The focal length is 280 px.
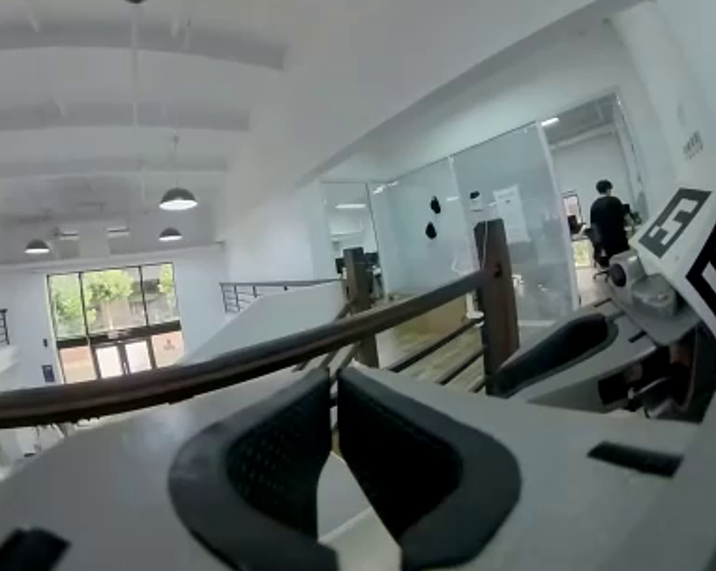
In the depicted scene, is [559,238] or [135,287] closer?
[559,238]

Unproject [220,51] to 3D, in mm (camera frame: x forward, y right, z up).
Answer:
(2338, -1583, 2678)

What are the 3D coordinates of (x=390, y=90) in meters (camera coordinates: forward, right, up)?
(1.875, 0.287, 1.503)

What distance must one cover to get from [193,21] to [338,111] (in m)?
1.912

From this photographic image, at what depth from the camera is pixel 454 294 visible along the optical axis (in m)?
1.302

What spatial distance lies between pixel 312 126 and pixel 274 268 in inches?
99.81

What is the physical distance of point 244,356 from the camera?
68.9cm

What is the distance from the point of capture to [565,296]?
308.5cm

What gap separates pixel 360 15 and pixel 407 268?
3773 mm

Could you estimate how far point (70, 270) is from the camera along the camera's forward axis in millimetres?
4477

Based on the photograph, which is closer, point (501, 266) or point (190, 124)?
point (501, 266)

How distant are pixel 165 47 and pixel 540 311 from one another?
547.4cm

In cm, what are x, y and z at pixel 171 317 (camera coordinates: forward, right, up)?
(622.1, -455.7, -93.9)

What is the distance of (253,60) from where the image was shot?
2.604 meters

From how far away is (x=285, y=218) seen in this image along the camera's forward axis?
3.999 m

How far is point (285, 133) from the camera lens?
3.191 metres

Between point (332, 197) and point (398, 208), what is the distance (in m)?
1.165

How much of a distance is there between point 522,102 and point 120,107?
5.456 meters

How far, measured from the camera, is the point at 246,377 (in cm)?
68.7

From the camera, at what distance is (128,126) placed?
3004 millimetres

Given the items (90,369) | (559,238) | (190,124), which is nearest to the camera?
(559,238)

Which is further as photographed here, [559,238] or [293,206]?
[293,206]

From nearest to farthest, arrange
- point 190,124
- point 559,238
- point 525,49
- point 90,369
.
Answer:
point 525,49
point 559,238
point 190,124
point 90,369
